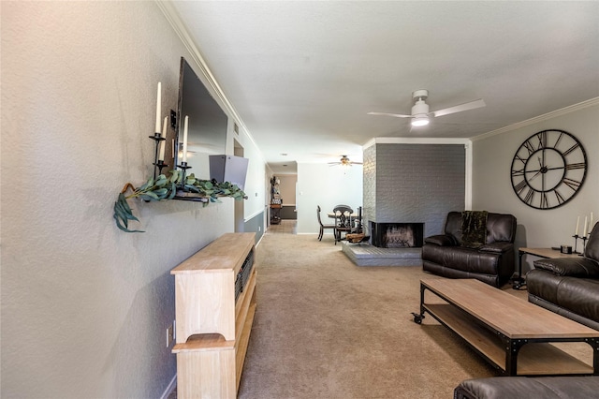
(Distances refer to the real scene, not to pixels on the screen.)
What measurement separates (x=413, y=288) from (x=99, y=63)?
3.85 meters

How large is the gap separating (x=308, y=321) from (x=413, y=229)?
3540 mm

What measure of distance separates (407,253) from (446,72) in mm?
3262

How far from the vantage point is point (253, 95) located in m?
2.88

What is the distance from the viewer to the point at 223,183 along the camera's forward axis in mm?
1978

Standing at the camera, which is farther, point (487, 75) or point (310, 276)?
point (310, 276)

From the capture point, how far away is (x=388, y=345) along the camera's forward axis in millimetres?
2186

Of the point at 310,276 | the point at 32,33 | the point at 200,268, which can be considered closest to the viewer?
the point at 32,33

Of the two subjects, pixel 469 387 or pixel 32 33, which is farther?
pixel 469 387

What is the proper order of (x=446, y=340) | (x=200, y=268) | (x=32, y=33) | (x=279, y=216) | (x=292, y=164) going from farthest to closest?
(x=279, y=216), (x=292, y=164), (x=446, y=340), (x=200, y=268), (x=32, y=33)

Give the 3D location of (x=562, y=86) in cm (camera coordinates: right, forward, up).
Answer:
(271, 267, 117)

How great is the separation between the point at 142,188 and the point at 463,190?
568 centimetres

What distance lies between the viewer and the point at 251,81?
8.34 feet

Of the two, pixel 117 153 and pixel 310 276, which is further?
pixel 310 276

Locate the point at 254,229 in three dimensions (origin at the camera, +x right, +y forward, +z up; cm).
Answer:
(-103, 584, -69)

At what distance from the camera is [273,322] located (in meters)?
2.54

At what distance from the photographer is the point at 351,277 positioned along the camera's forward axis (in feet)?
13.1

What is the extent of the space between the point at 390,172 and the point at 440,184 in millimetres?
1028

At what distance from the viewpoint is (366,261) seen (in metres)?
4.63

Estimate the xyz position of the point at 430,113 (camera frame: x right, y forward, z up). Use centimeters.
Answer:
(143, 282, 94)

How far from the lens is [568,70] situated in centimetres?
231

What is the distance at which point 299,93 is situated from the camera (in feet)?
9.29

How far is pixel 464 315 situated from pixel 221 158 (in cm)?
256
